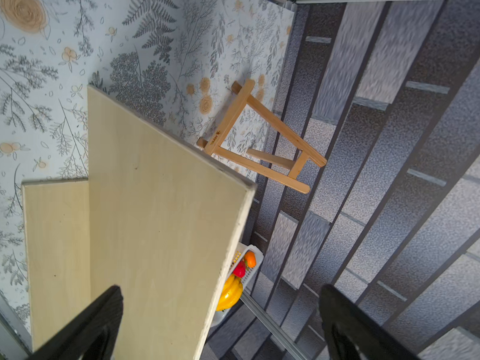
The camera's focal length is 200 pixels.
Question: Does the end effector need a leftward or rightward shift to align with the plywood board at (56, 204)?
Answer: left

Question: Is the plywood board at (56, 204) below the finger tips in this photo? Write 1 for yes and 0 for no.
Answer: 0

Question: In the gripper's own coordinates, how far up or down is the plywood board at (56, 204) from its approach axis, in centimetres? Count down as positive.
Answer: 9.6

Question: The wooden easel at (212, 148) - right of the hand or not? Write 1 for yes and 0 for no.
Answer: 0

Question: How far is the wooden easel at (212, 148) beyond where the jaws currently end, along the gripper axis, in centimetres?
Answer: 38.0

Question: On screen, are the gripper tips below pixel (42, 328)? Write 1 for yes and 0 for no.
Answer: 0

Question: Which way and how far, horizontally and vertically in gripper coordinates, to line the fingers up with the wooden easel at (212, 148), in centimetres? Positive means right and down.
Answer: (-1.3, 6.2)

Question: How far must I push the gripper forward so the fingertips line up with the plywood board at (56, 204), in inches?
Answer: 8.5

